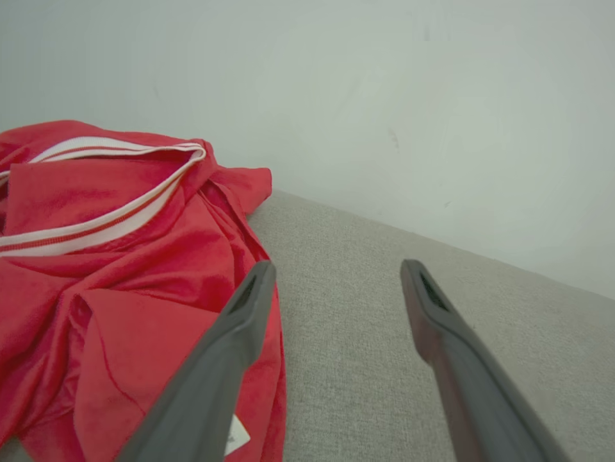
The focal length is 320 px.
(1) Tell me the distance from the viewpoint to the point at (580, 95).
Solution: about 18.8 inches
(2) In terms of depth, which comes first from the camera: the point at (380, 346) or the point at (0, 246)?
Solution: the point at (0, 246)
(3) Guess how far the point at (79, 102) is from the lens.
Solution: about 22.0 inches
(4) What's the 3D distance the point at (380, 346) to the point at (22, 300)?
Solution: about 8.1 inches
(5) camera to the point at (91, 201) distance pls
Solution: about 7.2 inches
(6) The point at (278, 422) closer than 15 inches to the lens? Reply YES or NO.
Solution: YES
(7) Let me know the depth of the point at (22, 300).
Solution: about 5.5 inches
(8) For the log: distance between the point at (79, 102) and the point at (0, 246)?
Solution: about 21.2 inches
